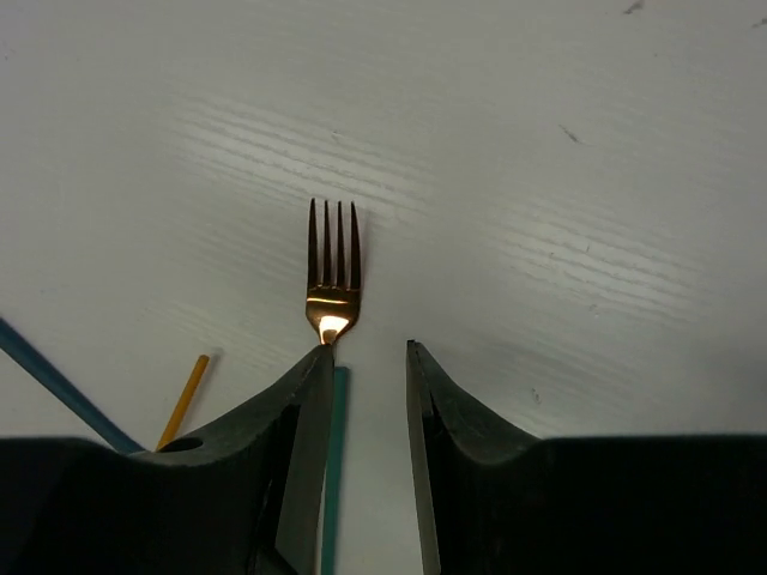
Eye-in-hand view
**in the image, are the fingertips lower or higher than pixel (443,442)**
Higher.

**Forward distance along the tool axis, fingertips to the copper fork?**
About 4.5 cm.

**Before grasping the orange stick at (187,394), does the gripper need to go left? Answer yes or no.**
Yes.

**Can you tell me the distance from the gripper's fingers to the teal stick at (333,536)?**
About 11.8 cm.

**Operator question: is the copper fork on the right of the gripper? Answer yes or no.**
No.

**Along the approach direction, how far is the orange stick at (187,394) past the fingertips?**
About 2.0 cm.

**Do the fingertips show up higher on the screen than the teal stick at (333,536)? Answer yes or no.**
Yes.

